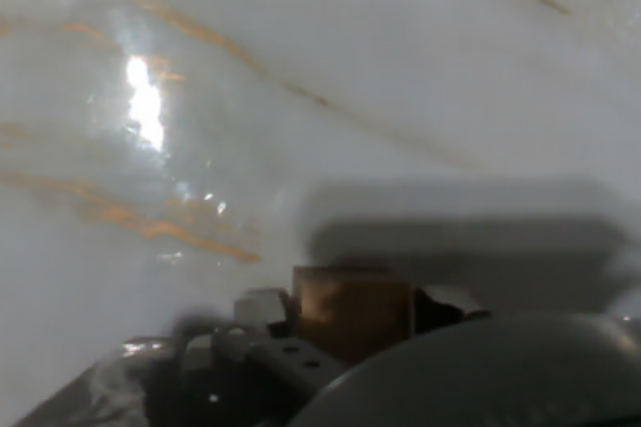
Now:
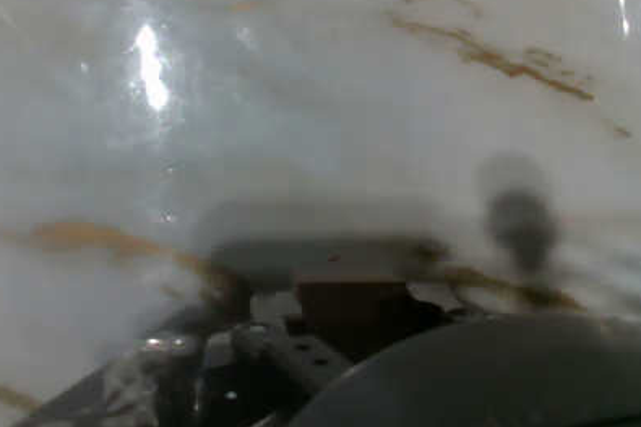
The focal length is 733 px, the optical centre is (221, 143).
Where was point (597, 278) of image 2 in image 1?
out of view
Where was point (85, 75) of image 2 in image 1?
out of view
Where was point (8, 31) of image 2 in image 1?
out of view
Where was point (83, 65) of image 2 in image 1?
out of view
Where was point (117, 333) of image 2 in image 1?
out of view
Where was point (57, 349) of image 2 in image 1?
out of view
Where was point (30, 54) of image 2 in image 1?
out of view
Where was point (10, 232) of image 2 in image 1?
out of view
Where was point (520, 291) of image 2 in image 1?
out of view
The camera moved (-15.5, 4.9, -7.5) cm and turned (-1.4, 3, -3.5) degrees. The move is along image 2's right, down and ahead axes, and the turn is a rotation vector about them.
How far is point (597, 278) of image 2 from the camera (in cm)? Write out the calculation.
Match in image 1: out of view, so can't triangulate
Depth by eye ~ 30.2 cm
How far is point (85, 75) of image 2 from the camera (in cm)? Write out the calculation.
Match in image 1: out of view, so can't triangulate
Depth by eye ~ 29.3 cm
